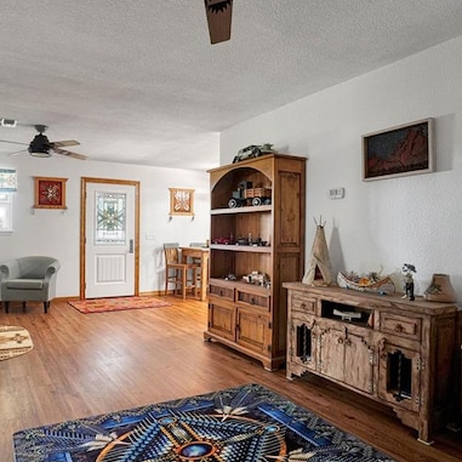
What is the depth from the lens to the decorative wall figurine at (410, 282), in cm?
266.0
